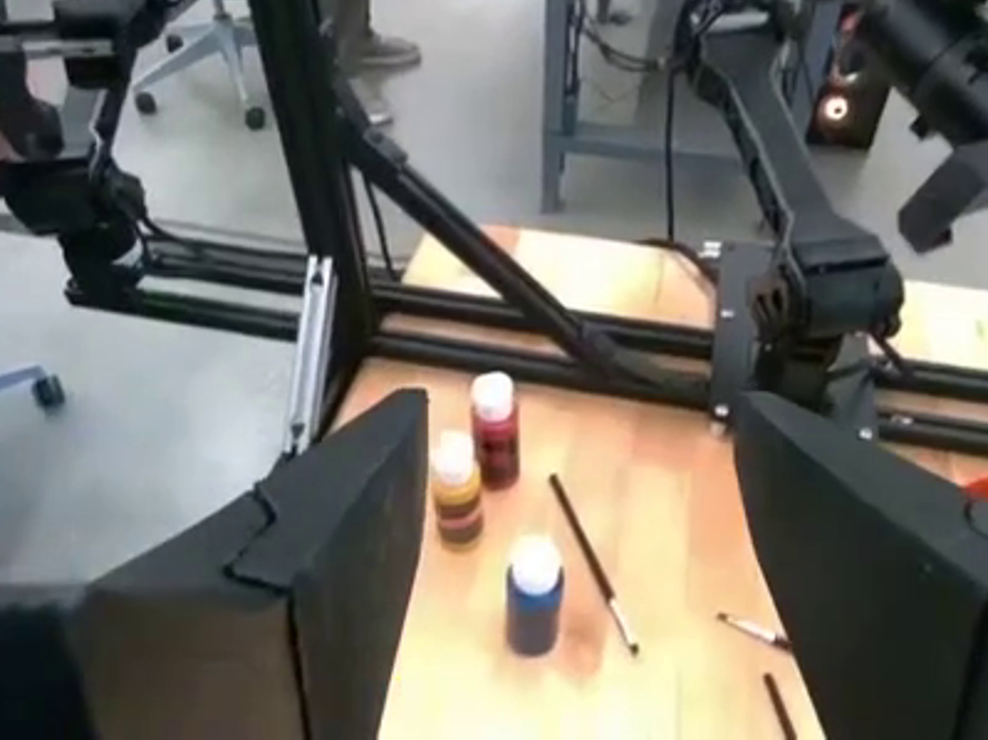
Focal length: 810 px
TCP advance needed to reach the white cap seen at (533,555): 273 millimeters
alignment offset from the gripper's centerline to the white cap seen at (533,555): left by 2 millimeters, down by 243 millimeters
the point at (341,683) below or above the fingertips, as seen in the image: below
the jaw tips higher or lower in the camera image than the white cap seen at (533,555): higher
